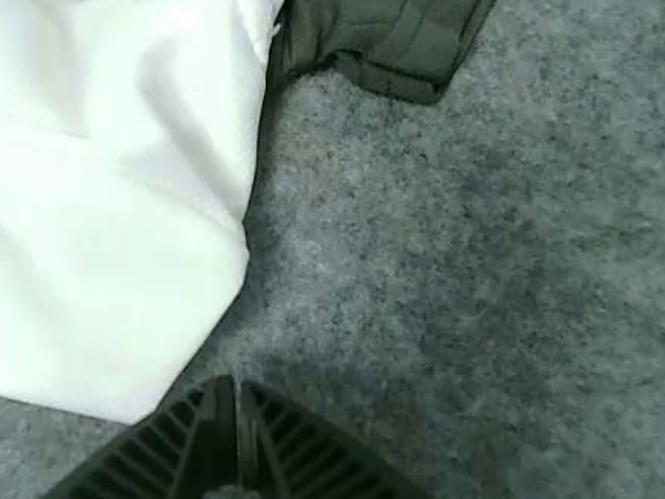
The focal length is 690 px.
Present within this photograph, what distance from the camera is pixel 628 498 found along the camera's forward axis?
160 mm

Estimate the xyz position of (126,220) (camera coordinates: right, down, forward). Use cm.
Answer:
(-3.7, -0.5, 12.3)

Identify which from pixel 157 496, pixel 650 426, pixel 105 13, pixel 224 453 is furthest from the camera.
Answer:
pixel 650 426

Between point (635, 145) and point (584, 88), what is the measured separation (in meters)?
0.02

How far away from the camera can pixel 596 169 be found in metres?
0.18

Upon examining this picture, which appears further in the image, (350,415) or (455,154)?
(455,154)

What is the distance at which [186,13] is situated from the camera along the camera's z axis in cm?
14.9

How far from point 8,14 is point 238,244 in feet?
0.20

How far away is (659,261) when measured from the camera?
179mm

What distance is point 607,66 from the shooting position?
0.20 m

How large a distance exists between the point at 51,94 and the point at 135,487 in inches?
2.99

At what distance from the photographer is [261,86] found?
15.5cm

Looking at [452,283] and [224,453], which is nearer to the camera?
[224,453]

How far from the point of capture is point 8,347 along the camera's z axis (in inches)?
5.11

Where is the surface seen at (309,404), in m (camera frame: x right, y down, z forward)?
(-0.005, 0.035, 0.154)

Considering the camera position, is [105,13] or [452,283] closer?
[105,13]

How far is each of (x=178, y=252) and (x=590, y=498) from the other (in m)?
0.11

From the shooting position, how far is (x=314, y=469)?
10.0 centimetres

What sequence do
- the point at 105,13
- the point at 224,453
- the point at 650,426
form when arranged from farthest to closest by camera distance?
the point at 650,426 → the point at 105,13 → the point at 224,453

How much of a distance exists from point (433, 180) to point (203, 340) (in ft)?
0.25

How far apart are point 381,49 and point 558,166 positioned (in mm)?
55

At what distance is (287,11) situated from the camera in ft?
0.54

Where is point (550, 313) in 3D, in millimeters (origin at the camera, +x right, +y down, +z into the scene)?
(52, 16, 170)
